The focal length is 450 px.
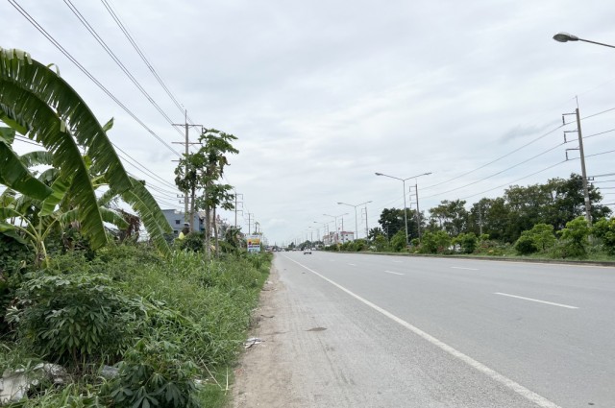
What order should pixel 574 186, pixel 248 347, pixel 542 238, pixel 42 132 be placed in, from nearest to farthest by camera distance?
pixel 42 132, pixel 248 347, pixel 542 238, pixel 574 186

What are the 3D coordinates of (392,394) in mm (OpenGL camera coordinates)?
(884, -1977, -4637)

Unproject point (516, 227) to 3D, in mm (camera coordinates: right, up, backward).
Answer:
(31561, -3483, -67375)

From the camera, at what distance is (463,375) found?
506 centimetres

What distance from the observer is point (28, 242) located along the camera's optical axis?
7.42 metres

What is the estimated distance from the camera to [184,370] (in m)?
4.00

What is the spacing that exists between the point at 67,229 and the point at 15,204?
195cm

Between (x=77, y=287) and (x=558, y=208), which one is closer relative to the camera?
(x=77, y=287)

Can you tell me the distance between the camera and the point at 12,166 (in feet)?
15.0

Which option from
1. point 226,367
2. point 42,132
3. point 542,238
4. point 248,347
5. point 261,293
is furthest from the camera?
point 542,238

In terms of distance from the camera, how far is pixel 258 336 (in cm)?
802

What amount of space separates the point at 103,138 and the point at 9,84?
963 mm

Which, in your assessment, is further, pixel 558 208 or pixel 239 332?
pixel 558 208

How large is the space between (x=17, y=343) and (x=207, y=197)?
1034 cm

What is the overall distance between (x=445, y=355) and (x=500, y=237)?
72.4 metres

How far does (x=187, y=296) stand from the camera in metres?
7.89

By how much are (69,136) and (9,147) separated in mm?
722

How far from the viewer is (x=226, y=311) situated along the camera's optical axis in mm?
8477

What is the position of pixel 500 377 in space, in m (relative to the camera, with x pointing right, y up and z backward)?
(2.12, -1.92, -4.91)

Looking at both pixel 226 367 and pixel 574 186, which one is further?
pixel 574 186

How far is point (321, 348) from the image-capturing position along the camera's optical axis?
6.80m

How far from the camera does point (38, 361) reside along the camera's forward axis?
15.3ft

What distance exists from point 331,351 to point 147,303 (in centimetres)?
274
